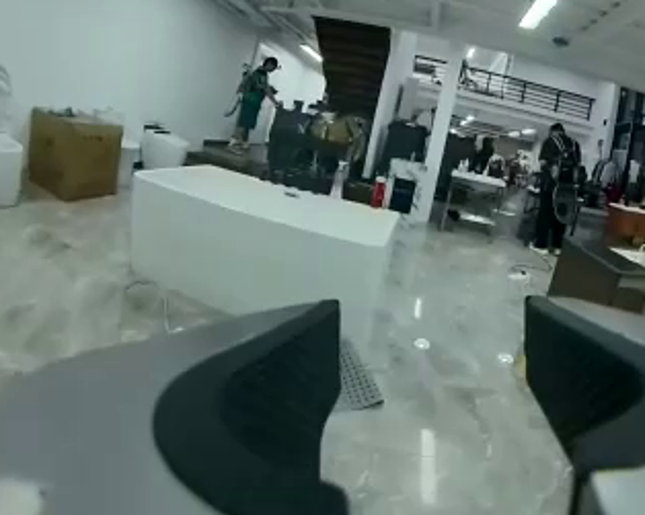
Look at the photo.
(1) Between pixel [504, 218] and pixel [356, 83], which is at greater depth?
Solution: pixel [356, 83]
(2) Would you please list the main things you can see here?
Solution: White tub-like block, brown box, two people, pillar, metal table, railing, ceiling lights, gripper jaws
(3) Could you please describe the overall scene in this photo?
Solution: This is a bright indoor space with white walls and a shiny, marble-patterned floor, seen past two dark gripper jaws. A large white tub-like block stands in the middle, with a brown box to its left. Two people wearing gear on their backs are standing further back, near a pillar, a metal table and a railed upper level.
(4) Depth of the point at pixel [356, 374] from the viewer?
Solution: 1.43 m
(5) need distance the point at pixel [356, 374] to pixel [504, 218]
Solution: 3.75 m
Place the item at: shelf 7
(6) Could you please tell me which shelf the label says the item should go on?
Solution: The label says the item should go on shelf 7.
